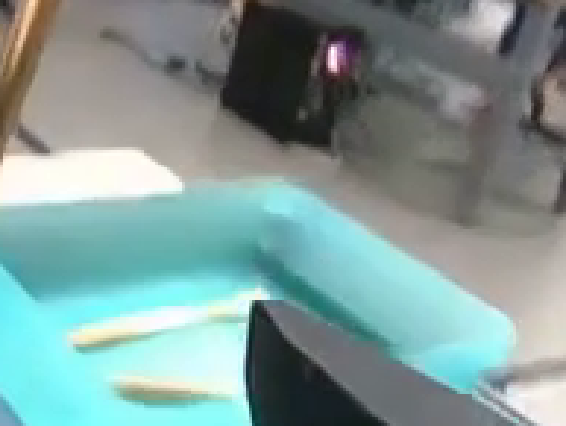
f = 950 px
How far from the camera would you say the surface at (x=464, y=174) is?
A: 3723 mm
B: 5216 mm
Answer: A
Estimate the camera's range to the surface at (x=36, y=401).
A: 913 mm
B: 429 mm
C: 95 mm
D: 202 mm
Answer: B
Between the surface at (x=36, y=401) and the surface at (x=464, y=174), what's the distance?
A: 3383 mm
B: 2379 mm
C: 1673 mm
Answer: A
What's the depth of the surface at (x=456, y=368) in this frame?
A: 2642 mm
B: 1539 mm
C: 522 mm
D: 896 mm
Answer: C
What's the camera depth reading for the surface at (x=376, y=204)?
A: 2030 mm
B: 3466 mm
C: 697 mm
D: 1189 mm
Answer: B
What is the distance between the camera and the surface at (x=368, y=309)?
A: 390 mm
B: 251 mm
C: 608 mm
D: 947 mm
Answer: C
how far is the surface at (x=356, y=415) from the surface at (x=376, y=204) in real life
A: 725 mm
B: 3394 mm
C: 1569 mm
D: 335 mm
Answer: B
